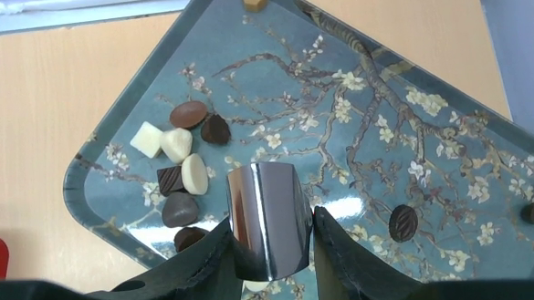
Query: The chocolate at pixel (403, 222) is where the tray at pixel (289, 74) has to end up. Which way does it move, left or right?
Result: Right
Query: To reach the chocolate at pixel (403, 222), does the red lid at pixel (4, 253) need to go left or right, judging by the image?
Result: Right
Query: Tell me if the chocolate at pixel (403, 222) is up or down from the tray at pixel (289, 74) in this photo.
Result: Down
Query: Down or up in the picture: which way must the tray at pixel (289, 74) go to end up at the red lid at pixel (4, 253)?
Result: Down
Query: With a forward move of 10 cm, do the fingertips end up beyond where they'd be level with the tray at pixel (289, 74)? (Y/N)
Result: N
